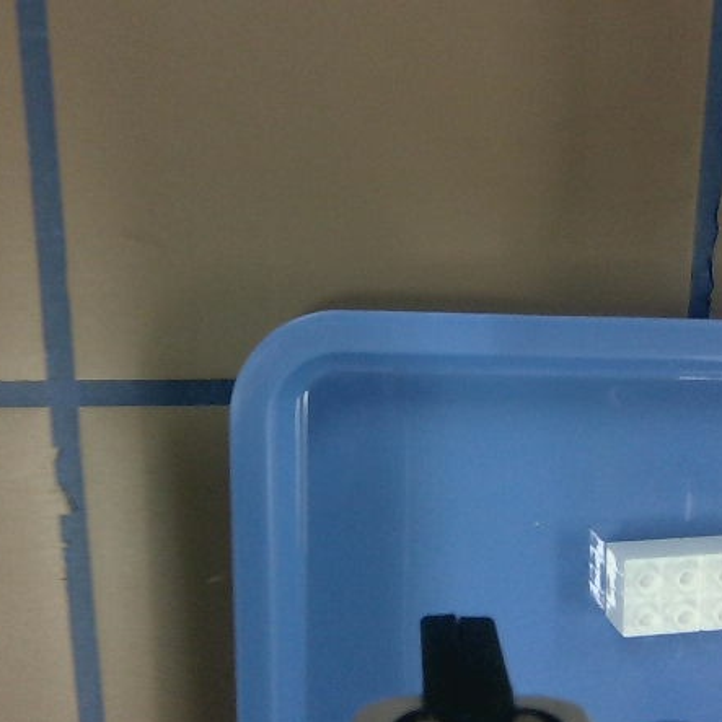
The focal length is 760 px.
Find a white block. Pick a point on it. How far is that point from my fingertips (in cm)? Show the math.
Where the fingertips would meet: at (455, 665), depth ≈ 16.0 cm
White block: at (716, 582), depth ≈ 29.2 cm
Ahead = object depth - fingertip depth = 29.2 - 16.0 = 13.2 cm
Right of the fingertips ≈ 11.1 cm
Down from the fingertips ≈ 1.5 cm
Distance = √(ahead² + right² + down²) = √(13.2² + 11.1² + 1.5²) = 17.3 cm
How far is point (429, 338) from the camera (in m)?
0.253
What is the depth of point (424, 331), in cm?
25.2
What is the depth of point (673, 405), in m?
0.299
